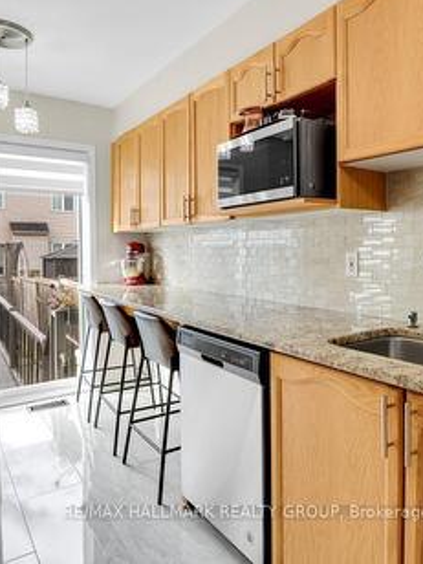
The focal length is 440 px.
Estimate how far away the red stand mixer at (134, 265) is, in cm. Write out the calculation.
Endpoints: (134, 240), (134, 285)
Actual span: about 37.9 cm
Span in the image = 285 - 240 = 45 px
Distance from the camera = focal length * actual span / span in the image = 440 * 37.9 / 45 = 370.6 cm
